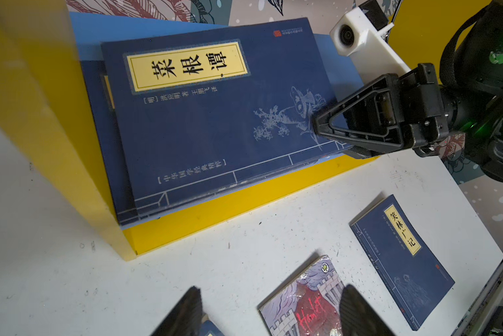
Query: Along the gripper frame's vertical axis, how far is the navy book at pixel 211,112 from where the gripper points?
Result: 44 millimeters up
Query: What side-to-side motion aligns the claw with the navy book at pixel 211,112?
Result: 46 millimeters left
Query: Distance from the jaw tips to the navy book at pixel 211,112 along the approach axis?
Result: 122 millimeters
